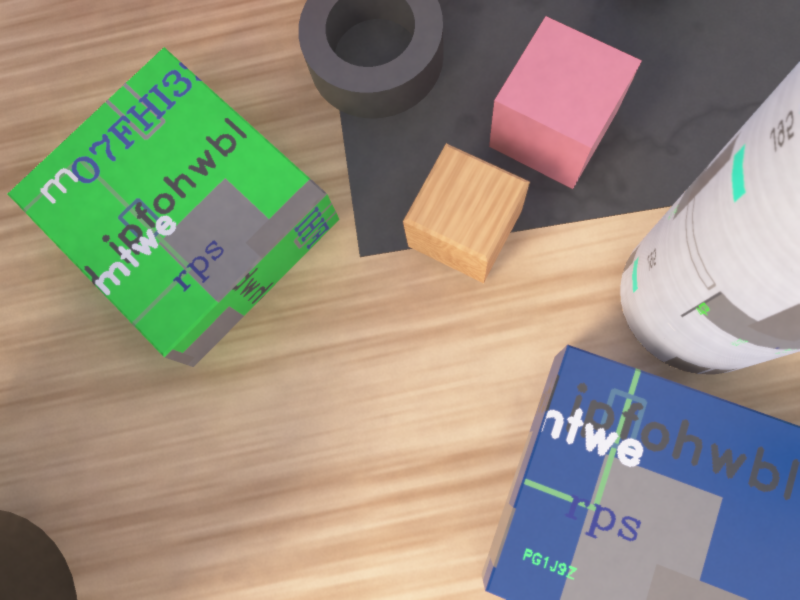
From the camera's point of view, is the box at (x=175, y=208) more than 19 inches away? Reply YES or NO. NO
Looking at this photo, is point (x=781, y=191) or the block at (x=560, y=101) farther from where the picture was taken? The block at (x=560, y=101), I'd say.
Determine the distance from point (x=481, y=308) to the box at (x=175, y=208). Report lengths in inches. I'd say 4.3 inches.
